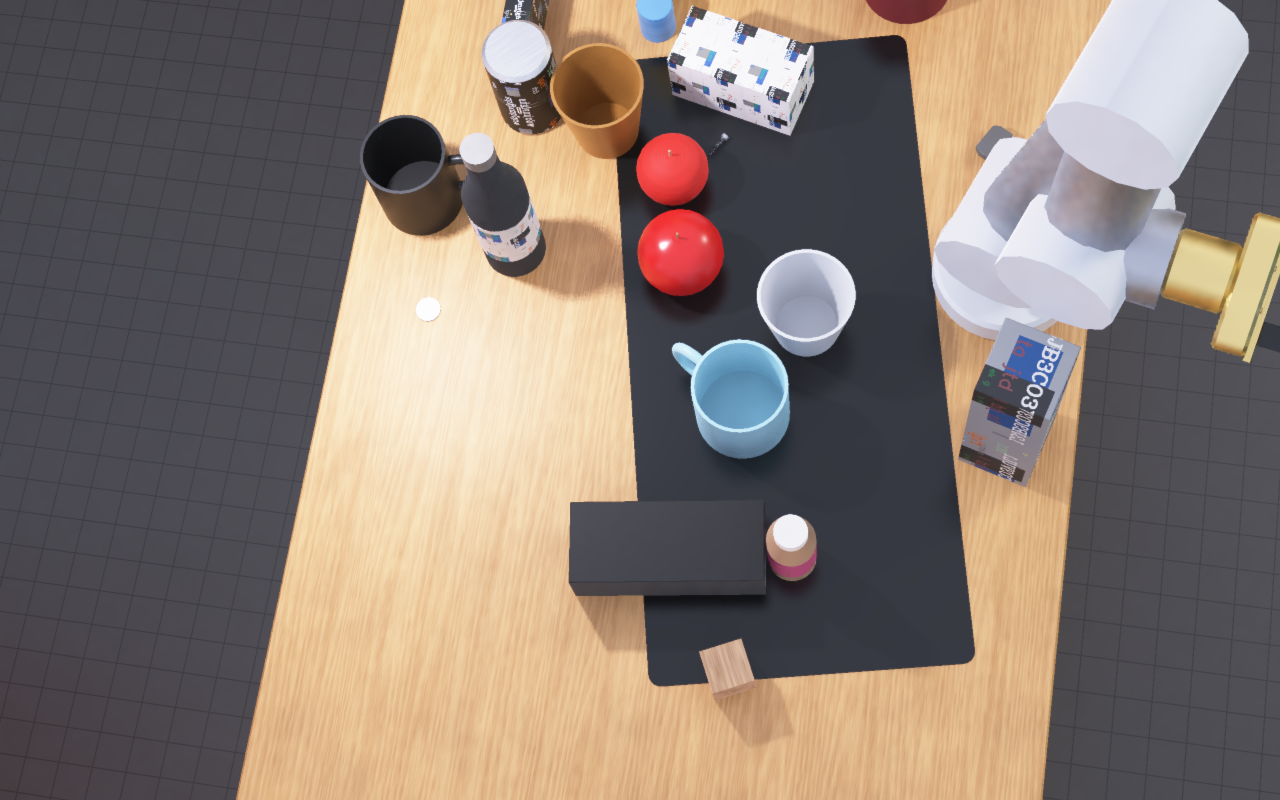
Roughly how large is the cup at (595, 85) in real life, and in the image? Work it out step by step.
Actual size ≈ 10.6 cm
Edges: (573, 50), (633, 143)
Apparent size = √((633 - 573)² + (143 - 50)²) = 111 px
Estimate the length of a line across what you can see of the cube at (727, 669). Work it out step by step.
Actual size ≈ 4.5 cm
Edges: (720, 645), (735, 693)
Apparent size = √((735 - 720)² + (693 - 645)²) = 50 px
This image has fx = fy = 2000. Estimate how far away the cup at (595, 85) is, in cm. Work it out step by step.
Distance from the camera = focal length · actual size / apparent size = 2000 · 10.6 / 111 = 191.0 cm
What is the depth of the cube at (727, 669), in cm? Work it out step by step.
Distance from the camera = focal length · actual size / apparent size = 2000 · 4.5 / 50 = 180.0 cm
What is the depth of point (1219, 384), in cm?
254.5
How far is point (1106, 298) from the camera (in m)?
1.573
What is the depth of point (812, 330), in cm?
190.0
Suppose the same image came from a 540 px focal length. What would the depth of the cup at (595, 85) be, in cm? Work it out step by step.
Distance from the camera = focal length · actual size / apparent size = 540 · 10.6 / 111 = 51.6 cm
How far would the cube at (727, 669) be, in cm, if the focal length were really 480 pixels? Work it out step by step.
Distance from the camera = focal length · actual size / apparent size = 480 · 4.5 / 50 = 43.2 cm
